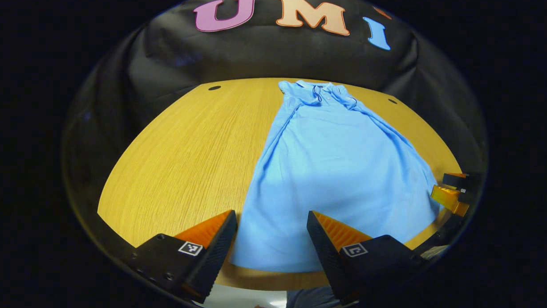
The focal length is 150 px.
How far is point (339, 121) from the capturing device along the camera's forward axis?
28.0 centimetres

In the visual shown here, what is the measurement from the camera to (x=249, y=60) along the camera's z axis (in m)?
0.49

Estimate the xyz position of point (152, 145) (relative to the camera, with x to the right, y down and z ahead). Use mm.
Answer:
(-274, -26, 237)

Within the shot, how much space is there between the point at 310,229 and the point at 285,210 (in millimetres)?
38

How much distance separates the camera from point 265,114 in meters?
0.30

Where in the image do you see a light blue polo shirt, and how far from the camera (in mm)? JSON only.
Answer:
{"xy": [336, 173], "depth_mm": 183}

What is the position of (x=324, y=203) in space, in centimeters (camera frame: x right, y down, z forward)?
(6.0, 6.7, 15.2)

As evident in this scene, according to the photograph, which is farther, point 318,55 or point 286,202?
point 318,55

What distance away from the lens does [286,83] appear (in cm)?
44.0

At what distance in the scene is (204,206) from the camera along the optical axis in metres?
0.15

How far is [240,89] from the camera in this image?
45.0 centimetres

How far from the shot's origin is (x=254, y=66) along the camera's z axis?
522 millimetres

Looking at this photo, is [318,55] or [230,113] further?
[318,55]

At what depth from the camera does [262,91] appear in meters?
0.42

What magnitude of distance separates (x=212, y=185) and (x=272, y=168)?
86 mm

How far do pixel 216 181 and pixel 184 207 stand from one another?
0.06m

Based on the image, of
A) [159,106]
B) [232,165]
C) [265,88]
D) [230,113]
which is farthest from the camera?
[159,106]

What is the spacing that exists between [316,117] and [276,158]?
0.16m

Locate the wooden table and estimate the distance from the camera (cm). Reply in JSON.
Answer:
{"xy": [180, 155], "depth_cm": 21.4}
